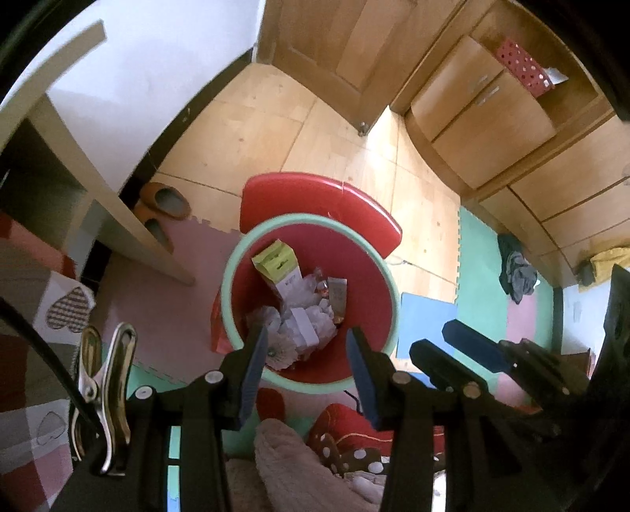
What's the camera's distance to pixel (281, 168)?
About 91.2 cm from the camera.
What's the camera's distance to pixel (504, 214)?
About 100.1 cm from the camera.
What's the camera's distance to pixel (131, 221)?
About 28.5 cm from the camera.
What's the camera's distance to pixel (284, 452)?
About 46.2 cm from the camera.
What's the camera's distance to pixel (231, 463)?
About 57.5 cm from the camera.
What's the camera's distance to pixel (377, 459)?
About 35.4 cm from the camera.
